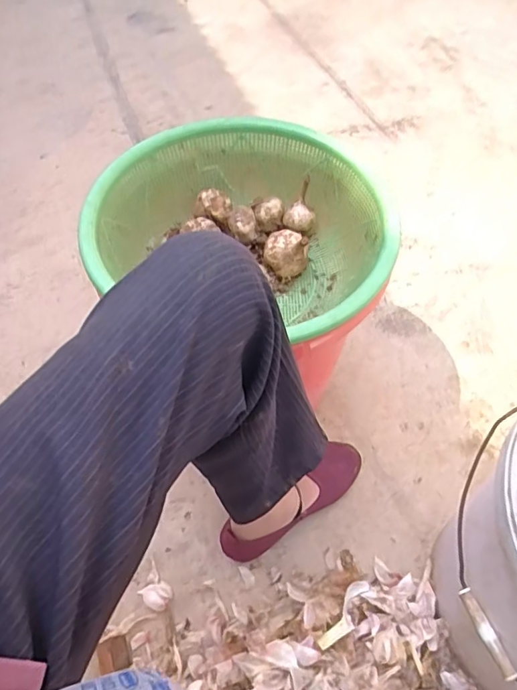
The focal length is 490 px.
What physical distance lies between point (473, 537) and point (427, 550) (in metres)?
0.21

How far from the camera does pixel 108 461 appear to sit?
11.50 inches

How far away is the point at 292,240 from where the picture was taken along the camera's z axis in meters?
0.65

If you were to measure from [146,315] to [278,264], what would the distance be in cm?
36.4

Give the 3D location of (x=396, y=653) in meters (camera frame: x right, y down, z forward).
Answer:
(0.159, 0.356, 0.569)

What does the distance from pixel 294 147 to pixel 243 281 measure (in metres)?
0.43

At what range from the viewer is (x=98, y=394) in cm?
29.1

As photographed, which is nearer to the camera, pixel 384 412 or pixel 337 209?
pixel 337 209

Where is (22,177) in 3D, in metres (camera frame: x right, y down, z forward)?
(-0.563, -0.400, 1.175)

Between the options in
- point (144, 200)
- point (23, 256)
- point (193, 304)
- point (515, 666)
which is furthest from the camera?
point (23, 256)

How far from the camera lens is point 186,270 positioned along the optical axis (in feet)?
1.02

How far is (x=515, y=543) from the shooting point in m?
0.39

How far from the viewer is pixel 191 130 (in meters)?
0.67

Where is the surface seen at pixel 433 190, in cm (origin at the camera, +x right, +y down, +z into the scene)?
(41.1, -36.2, 115.7)

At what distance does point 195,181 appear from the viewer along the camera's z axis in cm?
70.8

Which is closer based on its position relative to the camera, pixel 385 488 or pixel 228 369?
pixel 228 369

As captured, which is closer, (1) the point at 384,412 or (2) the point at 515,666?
(2) the point at 515,666

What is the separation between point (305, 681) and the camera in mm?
554

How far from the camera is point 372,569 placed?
678mm

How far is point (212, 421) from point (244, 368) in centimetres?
4.7

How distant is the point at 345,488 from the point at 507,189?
2.797 ft

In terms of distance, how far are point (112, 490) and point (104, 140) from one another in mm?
1184

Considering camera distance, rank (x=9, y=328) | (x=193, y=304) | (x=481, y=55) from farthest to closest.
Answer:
(x=481, y=55)
(x=9, y=328)
(x=193, y=304)
